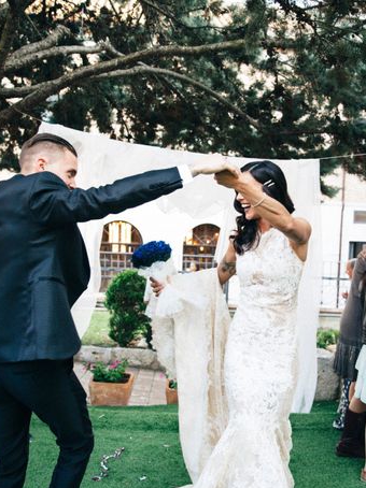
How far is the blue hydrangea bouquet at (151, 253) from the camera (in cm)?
323.4
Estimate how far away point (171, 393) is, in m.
5.789
